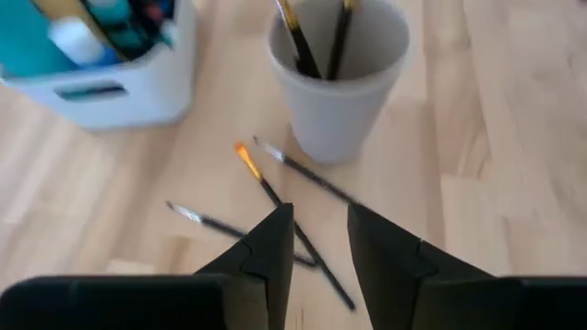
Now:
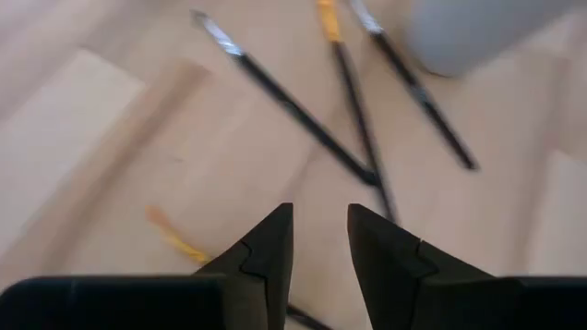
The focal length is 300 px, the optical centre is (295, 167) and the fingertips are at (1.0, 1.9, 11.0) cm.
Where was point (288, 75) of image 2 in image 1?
[237, 215]
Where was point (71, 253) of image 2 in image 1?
out of view
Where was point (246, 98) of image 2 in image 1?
[217, 244]
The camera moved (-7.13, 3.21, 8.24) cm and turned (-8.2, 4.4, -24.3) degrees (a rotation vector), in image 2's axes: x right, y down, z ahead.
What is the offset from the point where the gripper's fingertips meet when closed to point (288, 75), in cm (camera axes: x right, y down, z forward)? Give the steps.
Match in image 1: (237, 215)
Lens distortion: small
Without the rotation = (237, 215) rotated by (8.2, -4.4, 24.3) degrees = (208, 140)
Disparity in x = 208 - 288 = -80 px
Pixels from centre = 208 - 295 = -87 px
Depth = (focal length × move right - pixels from centre × move ahead) / disparity = (300 × (-7.13) - (-87) × 8.24) / (-80) = (-2139 - (-716.88)) / (-80) = -1422.12 / (-80) = 17.8 cm
Right of the camera = (x - centre x) × depth / focal length = (288 - 295) × 17.8 / 300 = -0.4 cm
Down from the camera = (y - centre y) × depth / focal length = (75 - 167) × 17.8 / 300 = -5.5 cm
From the fingertips = (right, down, depth) - fingertips = (-0.4, -5.5, 17.8) - (1.0, 1.9, 11.0) = (-1.4, -7.4, 6.8) cm
Is that point where the fingertips would close? no
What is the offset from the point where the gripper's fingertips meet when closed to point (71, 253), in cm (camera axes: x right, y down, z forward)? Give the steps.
Match in image 1: out of view, so can't triangulate
Estimated depth ≈ 12.9 cm
Right of the camera ≈ -9.8 cm
Down from the camera ≈ 3.8 cm
From the fingertips = (right, down, depth) - fingertips = (-9.8, 3.8, 12.9) - (1.0, 1.9, 11.0) = (-10.8, 1.9, 1.9) cm
Is that point where the fingertips would close? no
